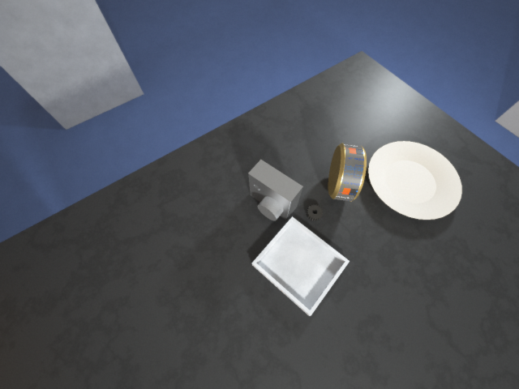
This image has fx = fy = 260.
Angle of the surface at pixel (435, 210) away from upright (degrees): 73°
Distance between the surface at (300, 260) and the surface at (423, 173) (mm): 260 mm
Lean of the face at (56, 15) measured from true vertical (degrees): 0°
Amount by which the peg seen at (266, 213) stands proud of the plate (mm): 18 mm
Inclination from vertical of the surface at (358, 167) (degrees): 69°
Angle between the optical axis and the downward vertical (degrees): 26°
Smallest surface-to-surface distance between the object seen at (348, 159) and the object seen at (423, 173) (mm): 27 mm
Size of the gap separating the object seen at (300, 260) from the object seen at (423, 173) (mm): 110 mm
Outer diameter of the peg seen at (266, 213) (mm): 35 mm
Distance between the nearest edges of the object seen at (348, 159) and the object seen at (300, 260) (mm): 60 mm
